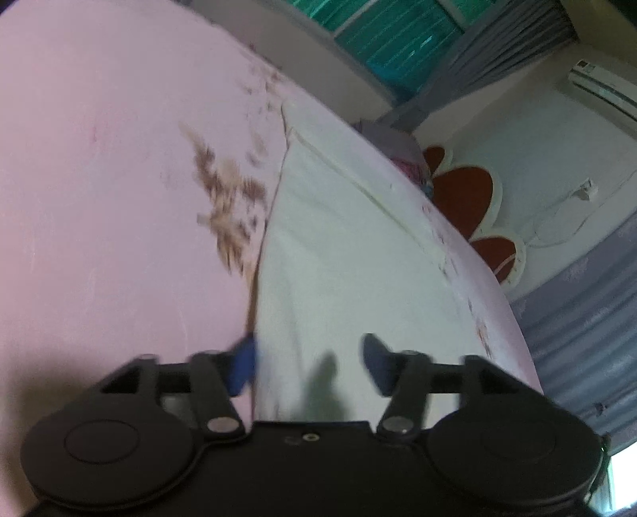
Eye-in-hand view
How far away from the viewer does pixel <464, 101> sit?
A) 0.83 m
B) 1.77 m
B) 1.77 m

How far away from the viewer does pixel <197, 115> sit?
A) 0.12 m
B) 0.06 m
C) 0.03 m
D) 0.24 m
D) 0.24 m

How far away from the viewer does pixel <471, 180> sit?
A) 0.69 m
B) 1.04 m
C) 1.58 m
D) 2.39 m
C) 1.58 m

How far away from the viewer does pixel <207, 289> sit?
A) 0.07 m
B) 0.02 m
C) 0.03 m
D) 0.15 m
D) 0.15 m

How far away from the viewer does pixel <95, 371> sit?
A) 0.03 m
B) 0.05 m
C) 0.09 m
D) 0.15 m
C) 0.09 m

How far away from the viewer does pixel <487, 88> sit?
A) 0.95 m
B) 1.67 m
B) 1.67 m

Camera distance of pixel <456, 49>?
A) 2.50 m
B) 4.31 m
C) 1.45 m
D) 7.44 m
C) 1.45 m

